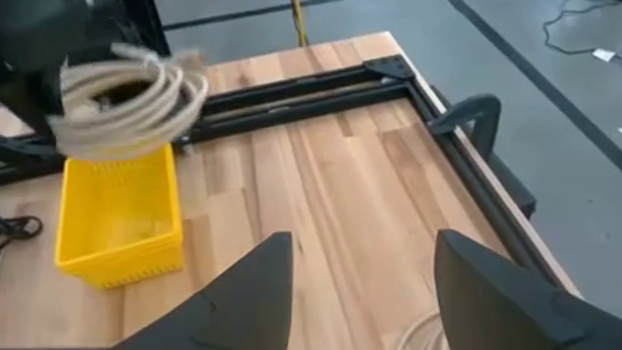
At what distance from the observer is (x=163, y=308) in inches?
18.66

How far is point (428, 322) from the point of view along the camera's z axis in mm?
441

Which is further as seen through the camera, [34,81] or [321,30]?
[321,30]

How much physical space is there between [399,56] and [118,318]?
1.709 ft

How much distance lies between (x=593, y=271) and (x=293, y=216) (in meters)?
1.259

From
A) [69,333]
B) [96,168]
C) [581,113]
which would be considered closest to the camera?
[69,333]

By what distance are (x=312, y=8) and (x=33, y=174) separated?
238.5 centimetres

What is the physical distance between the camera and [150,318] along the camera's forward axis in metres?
0.467

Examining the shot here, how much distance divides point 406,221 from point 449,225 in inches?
1.82

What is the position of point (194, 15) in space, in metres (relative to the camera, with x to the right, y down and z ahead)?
(-0.672, -0.925, 2.760)

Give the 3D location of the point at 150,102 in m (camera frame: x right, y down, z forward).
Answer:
(-0.129, -0.059, 0.385)

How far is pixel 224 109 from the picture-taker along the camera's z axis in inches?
26.70

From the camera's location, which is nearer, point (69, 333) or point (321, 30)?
point (69, 333)

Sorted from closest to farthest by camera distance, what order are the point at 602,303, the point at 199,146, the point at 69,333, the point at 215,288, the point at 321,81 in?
the point at 215,288 < the point at 69,333 < the point at 199,146 < the point at 321,81 < the point at 602,303

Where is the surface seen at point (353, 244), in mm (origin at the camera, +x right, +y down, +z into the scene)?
(46, 75, 510)

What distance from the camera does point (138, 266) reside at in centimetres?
47.3

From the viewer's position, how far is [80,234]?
0.496 meters

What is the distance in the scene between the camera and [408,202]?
544 millimetres

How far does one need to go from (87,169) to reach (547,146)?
1725 millimetres

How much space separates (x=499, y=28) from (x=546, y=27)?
0.791ft

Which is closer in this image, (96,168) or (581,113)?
(96,168)

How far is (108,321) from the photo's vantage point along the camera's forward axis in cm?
46.8

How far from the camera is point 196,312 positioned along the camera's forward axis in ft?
0.216
